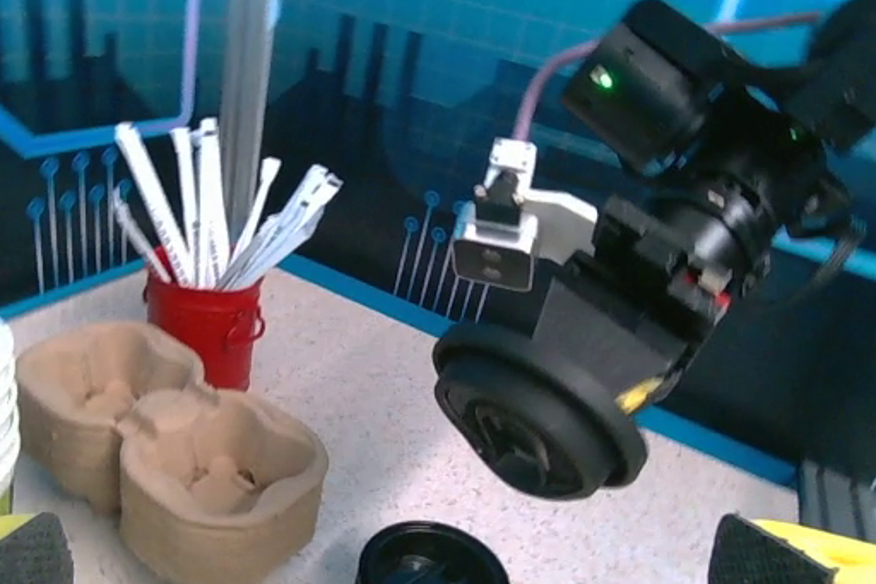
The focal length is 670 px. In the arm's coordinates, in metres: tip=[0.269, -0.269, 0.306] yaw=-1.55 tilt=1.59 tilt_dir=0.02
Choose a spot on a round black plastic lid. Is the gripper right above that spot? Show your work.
Round black plastic lid: at (435, 583)
Going straight down, the gripper lands: below the image
Offset right in the image ~ 0.075 m
Offset up in the image ~ 0.220 m
Image right, in the arm's axes = (cos(yaw), sin(yaw)) = (cos(-1.55), sin(-1.55)) = (0.021, -1.000)
Image up, in the arm's axes = (-sin(yaw), cos(yaw)) = (1.000, 0.021)
Move = offset right * image right + offset up * image up = 0.075 * (0.021, -1.000) + 0.220 * (1.000, 0.021) = (0.222, -0.070) m
Goal = tip + move = (0.269, -0.269) + (0.222, -0.070) = (0.491, -0.339) m
Distance to move = sqrt(0.222**2 + (-0.070)**2) = 0.233 m
Lined up (within 0.02 m)? 0.233 >= 0.02, so no
